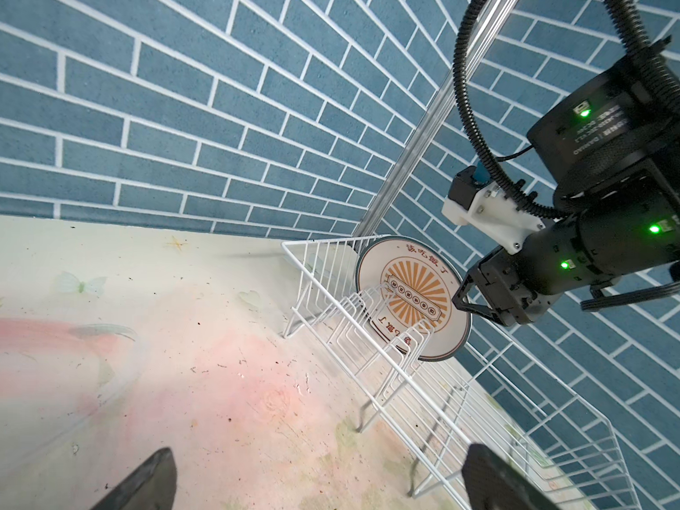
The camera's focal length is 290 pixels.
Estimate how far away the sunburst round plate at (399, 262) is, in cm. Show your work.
Real span ≈ 19.6 cm
Opposite edges: (362, 253), (463, 343)
Span in pixels = sqrt((463 - 362)^2 + (343 - 253)^2) = 135 px
Depth = focal length * real span / span in pixels = 290 * 19.6 / 135 = 42.1 cm
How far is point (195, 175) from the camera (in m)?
0.459
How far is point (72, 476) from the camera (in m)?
0.206
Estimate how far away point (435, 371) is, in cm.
53.6
